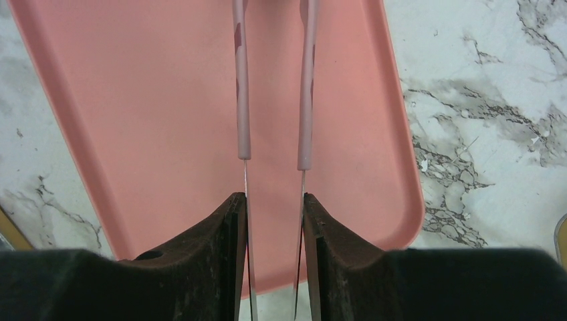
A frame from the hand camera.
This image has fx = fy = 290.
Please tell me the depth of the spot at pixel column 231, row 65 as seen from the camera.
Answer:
Roughly 19.5 centimetres from the viewpoint.
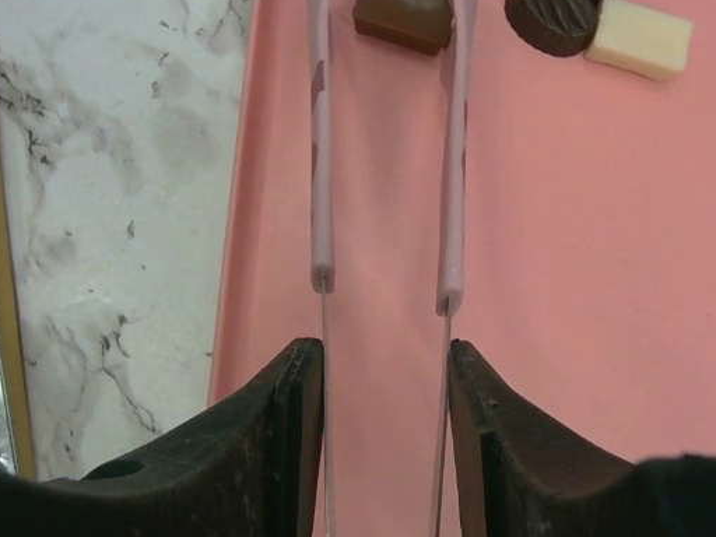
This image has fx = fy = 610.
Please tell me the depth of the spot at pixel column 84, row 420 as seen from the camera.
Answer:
Roughly 22.5 centimetres from the viewpoint.
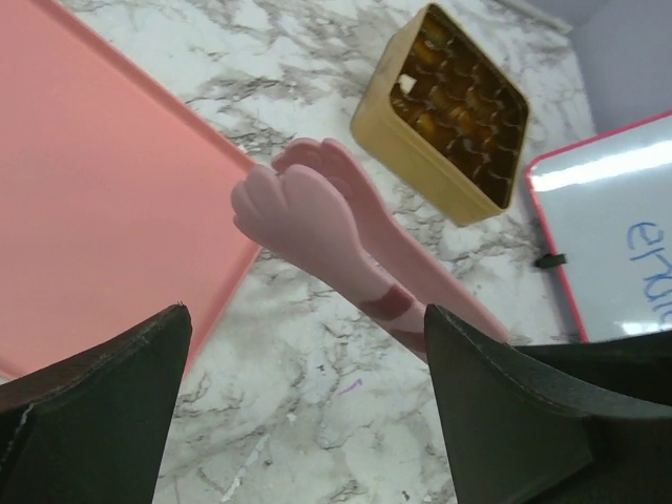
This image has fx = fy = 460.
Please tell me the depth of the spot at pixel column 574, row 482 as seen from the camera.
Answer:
Roughly 6.2 centimetres from the viewpoint.
